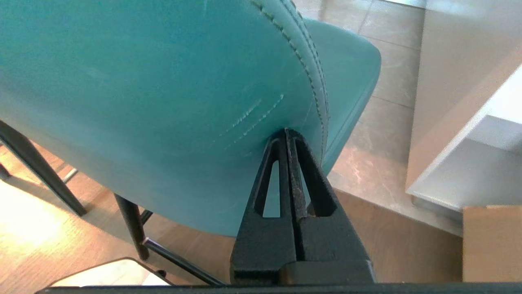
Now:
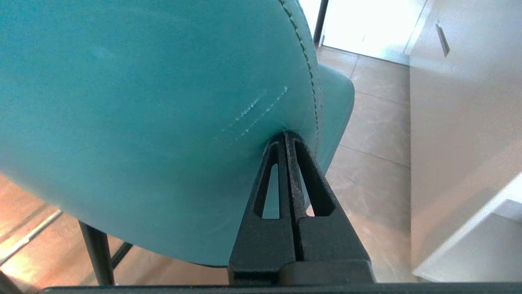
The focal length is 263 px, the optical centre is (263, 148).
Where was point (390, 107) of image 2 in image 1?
[401, 52]
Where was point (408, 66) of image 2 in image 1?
[423, 9]
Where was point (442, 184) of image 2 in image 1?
[438, 115]
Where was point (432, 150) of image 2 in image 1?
[434, 88]
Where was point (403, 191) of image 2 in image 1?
[406, 129]
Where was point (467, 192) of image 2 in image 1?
[457, 116]
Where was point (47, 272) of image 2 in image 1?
[99, 193]
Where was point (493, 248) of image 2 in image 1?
[480, 173]
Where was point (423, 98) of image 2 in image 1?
[434, 40]
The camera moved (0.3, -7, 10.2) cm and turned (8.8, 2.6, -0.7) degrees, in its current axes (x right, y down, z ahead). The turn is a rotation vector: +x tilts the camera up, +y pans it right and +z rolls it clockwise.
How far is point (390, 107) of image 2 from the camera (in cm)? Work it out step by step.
Match in image 1: (401, 52)
Lens distortion: small
Without the rotation = (401, 52) rotated by (-8.8, -2.6, 0.7) degrees = (382, 99)
Parallax in x = 382 - 390 = -8 px, too small to triangulate
Depth: about 148.0 cm
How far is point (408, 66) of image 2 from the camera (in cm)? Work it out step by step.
Match in image 1: (423, 9)
Lens distortion: small
Without the rotation = (423, 9) rotated by (-8.8, -2.6, 0.7) degrees = (399, 62)
Parallax in x = 399 - 408 = -9 px, too small to triangulate
Depth: about 182.4 cm
